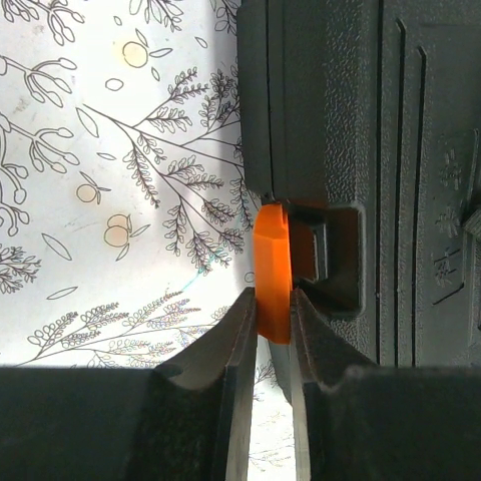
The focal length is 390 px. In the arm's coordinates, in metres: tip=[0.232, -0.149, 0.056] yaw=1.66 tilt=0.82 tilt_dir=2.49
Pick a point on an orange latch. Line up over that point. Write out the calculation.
Orange latch: at (272, 251)
Where the gripper would land: (216, 261)
Error right in the image ≈ -0.011 m, after correcting for the viewing angle (in raw pixels, the point is right of the landing spot)
Error up in the image ≈ 0.024 m
Image right, in the arm's axes = (cos(yaw), sin(yaw)) = (cos(1.66), sin(1.66)) = (-0.089, 0.996)
Image up, in the arm's axes = (-sin(yaw), cos(yaw)) = (-0.996, -0.089)
Move = error right · image right + error up · image up = -0.011 · (-0.089, 0.996) + 0.024 · (-0.996, -0.089) = (-0.023, -0.013) m
Goal = tip + move = (0.232, -0.149) + (-0.023, -0.013) = (0.209, -0.162) m
Distance to move = √((-0.023)² + (-0.013)²) = 0.026 m
Lined up to begin with (within 0.02 m)? 0.026 ≥ 0.02, so no
